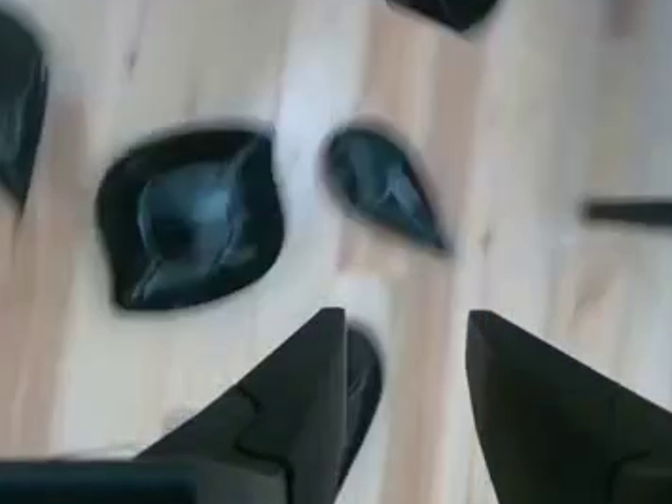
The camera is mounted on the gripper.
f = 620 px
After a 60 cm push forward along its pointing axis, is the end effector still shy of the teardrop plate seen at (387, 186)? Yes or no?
no
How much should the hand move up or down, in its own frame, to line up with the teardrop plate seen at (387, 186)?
down 4.5 cm
